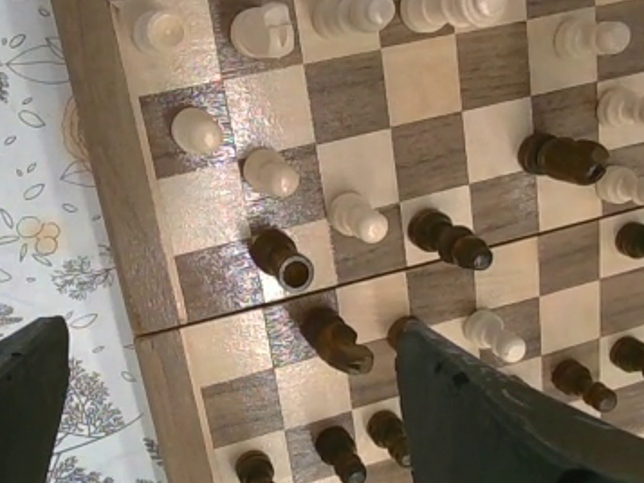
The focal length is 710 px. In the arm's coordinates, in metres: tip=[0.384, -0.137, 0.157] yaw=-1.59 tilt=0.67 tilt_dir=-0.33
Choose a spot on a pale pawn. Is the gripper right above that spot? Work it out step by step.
Pale pawn: pixel (484, 328)
Spot straight below the gripper: (157, 223)
Error right in the image ≈ 0.138 m
Error up in the image ≈ -0.049 m
Image right, in the arm's axes = (cos(yaw), sin(yaw)) = (cos(-1.59), sin(-1.59)) = (-0.019, -1.000)
Image up, in the arm's axes = (-sin(yaw), cos(yaw)) = (1.000, -0.019)
Move = error right * image right + error up * image up = 0.138 * (-0.019, -1.000) + (-0.049) * (1.000, -0.019) = (-0.052, -0.137) m
New position = tip + move = (0.384, -0.137) + (-0.052, -0.137) = (0.332, -0.274) m
Distance to move = sqrt((-0.052)^2 + (-0.137)^2) = 0.147 m
Lined up (within 0.02 m)? 0.147 >= 0.02, so no
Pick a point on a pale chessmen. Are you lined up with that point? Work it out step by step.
Pale chessmen: pixel (260, 29)
Spot straight below the gripper: (157, 223)
Error right in the image ≈ 0.029 m
Error up in the image ≈ 0.068 m
Image right, in the arm's axes = (cos(yaw), sin(yaw)) = (cos(-1.59), sin(-1.59)) = (-0.019, -1.000)
Image up, in the arm's axes = (-sin(yaw), cos(yaw)) = (1.000, -0.019)
Move = error right * image right + error up * image up = 0.029 * (-0.019, -1.000) + 0.068 * (1.000, -0.019) = (0.067, -0.030) m
New position = tip + move = (0.384, -0.137) + (0.067, -0.030) = (0.451, -0.167) m
Distance to move = sqrt(0.067^2 + (-0.030)^2) = 0.073 m
Lined up (within 0.02 m)? 0.073 >= 0.02, so no
